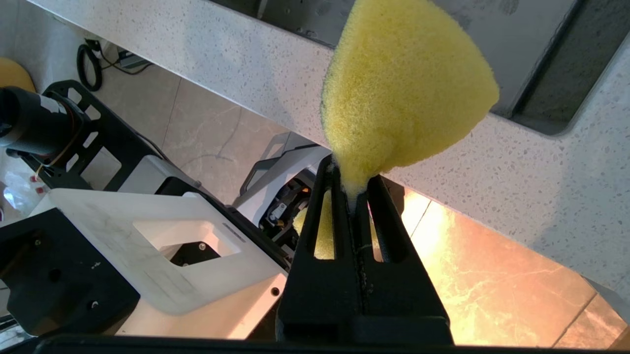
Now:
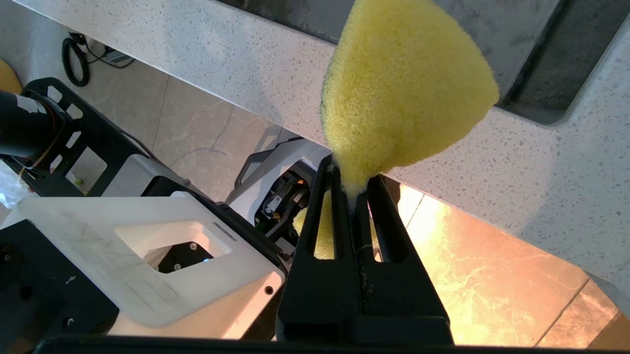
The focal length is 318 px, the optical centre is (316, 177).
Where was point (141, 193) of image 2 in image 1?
[155, 193]
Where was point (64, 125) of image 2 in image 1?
[83, 125]
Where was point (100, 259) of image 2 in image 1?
[121, 248]
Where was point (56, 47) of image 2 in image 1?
[71, 53]
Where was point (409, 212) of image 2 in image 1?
[413, 223]
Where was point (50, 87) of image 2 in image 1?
[70, 89]
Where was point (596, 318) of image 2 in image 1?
[601, 336]
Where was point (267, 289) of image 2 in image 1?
[274, 290]
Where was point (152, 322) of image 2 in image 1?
[170, 309]
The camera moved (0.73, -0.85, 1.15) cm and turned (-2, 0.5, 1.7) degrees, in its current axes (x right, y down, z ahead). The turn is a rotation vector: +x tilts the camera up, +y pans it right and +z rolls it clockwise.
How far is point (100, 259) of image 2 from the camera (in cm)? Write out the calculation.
Match in image 1: (121, 248)
Lens distortion: small
Without the rotation = (121, 248) rotated by (2, -0.5, -1.7) degrees = (121, 243)
Parallax in x = 121 − 100 = 21 px
Pixels from centre = 121 − 316 = -195 px
Depth = (focal length × move right − pixels from centre × move ahead) / parallax = (318 × 0.73 − (-195) × 1.15) / 21 = (232.14 − (-224.25)) / 21 = 456.39 / 21 = 21.7 cm
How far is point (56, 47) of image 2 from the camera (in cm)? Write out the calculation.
Match in image 1: (71, 53)
Lens distortion: small
Without the rotation = (71, 53) rotated by (2, -0.5, -1.7) degrees = (59, 47)
Parallax in x = 59 − 56 = 3 px, too small to triangulate
Depth ≈ 165.5 cm
